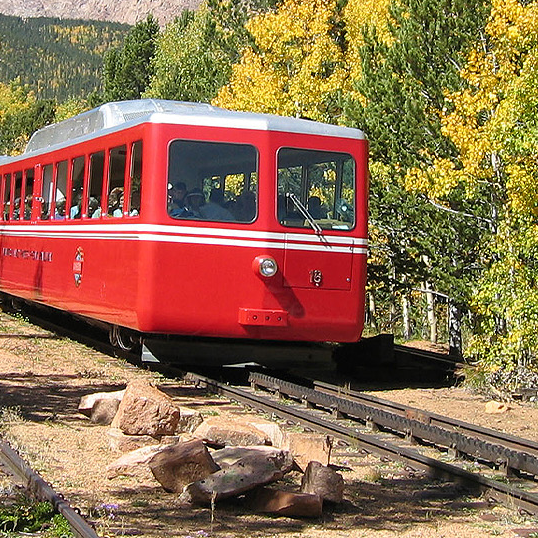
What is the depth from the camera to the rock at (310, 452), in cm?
765.8
